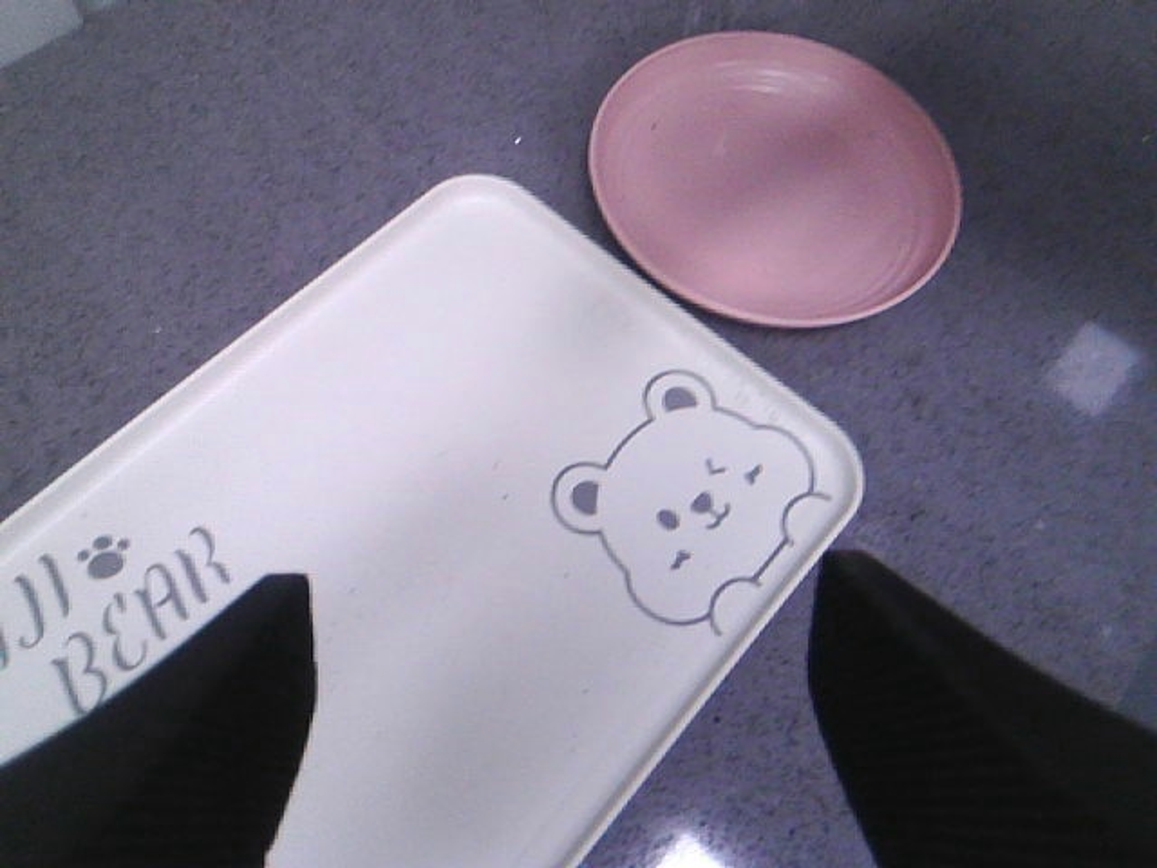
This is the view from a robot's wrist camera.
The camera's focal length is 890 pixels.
Question: To get the pink plate at <769, 176> out of the picture by the shortest sideways route, do I slide it right or left?
Answer: right

Question: With the gripper at the image centre, which of its sides is less likely to bump the pink plate at <769, 176>, right or left?
Answer: left

